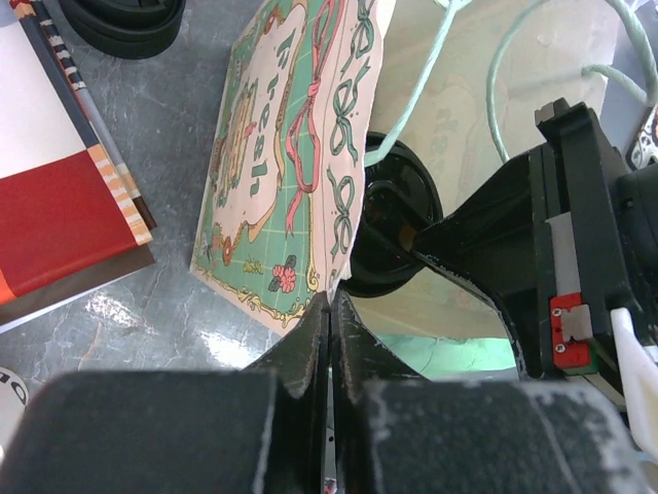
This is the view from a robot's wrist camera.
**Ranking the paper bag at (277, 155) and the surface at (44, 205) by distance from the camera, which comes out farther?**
the surface at (44, 205)

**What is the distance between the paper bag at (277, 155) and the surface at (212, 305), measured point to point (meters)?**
0.219 m

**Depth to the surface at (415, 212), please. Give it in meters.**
0.210 m

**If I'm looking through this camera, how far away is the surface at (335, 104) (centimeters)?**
15.2 cm

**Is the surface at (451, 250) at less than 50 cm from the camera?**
yes

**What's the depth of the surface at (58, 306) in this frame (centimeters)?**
32.1 cm

